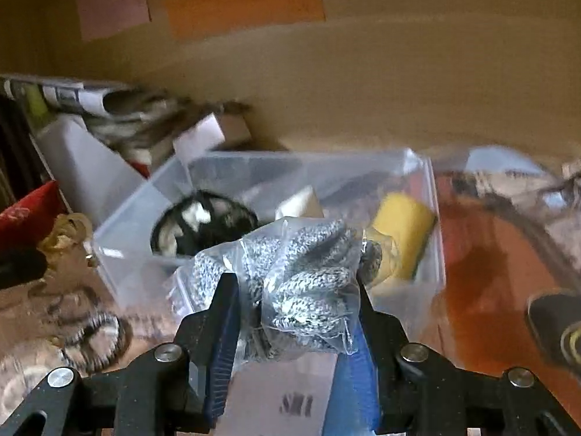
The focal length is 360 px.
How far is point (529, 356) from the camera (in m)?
0.19
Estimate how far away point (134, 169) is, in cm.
40.1
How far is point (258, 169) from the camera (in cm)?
35.6
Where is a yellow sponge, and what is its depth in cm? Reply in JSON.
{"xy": [402, 218], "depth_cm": 21.5}
